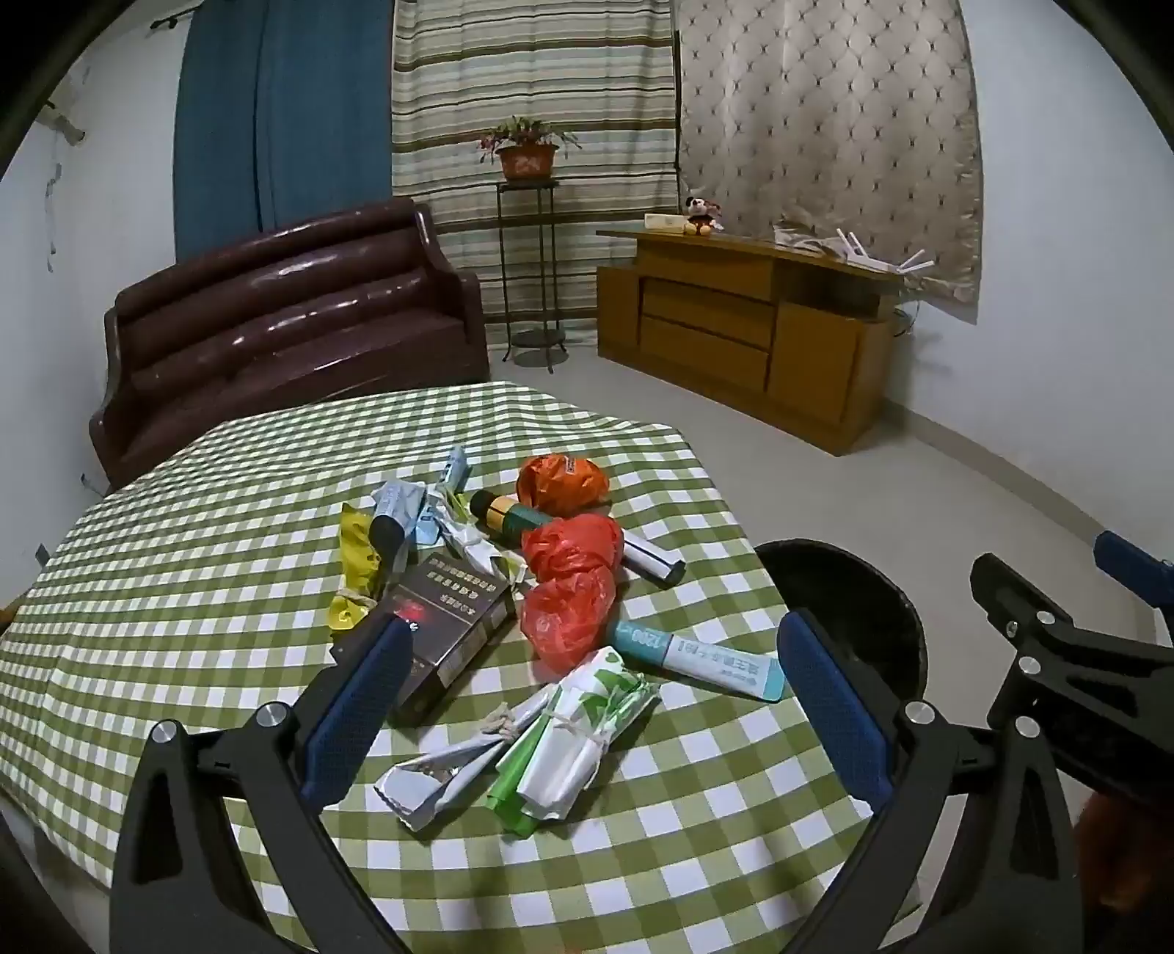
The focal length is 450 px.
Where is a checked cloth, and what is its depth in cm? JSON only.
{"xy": [687, 846], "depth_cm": 12.9}
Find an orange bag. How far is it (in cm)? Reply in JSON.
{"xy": [556, 485], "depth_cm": 27.4}
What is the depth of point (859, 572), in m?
0.386
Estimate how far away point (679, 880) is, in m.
0.117
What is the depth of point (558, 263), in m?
2.068
